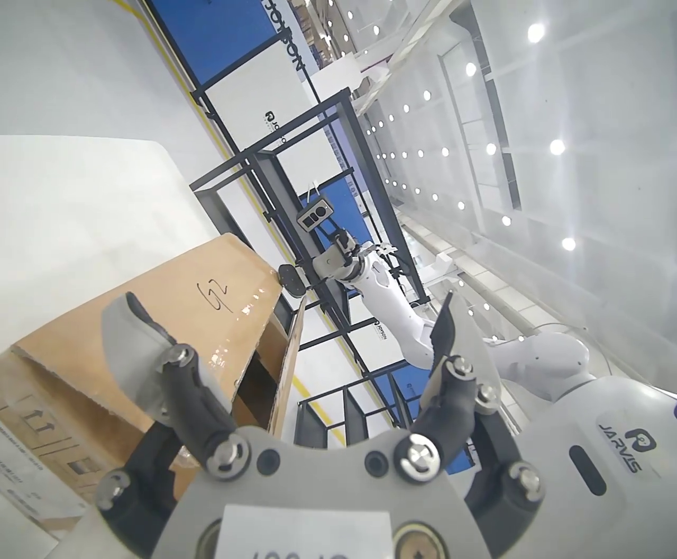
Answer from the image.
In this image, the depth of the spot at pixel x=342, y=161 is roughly 2.84 meters.
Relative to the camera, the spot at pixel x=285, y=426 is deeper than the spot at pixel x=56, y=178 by 1.41 meters.
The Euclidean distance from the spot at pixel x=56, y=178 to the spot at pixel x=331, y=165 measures 2.79 meters.
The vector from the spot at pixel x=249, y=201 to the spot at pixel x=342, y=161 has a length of 1.14 meters.
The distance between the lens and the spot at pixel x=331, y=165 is 2.81 meters.
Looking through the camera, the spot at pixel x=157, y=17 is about 2.15 meters away.
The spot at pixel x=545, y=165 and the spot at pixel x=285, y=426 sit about 5.11 meters from each other.
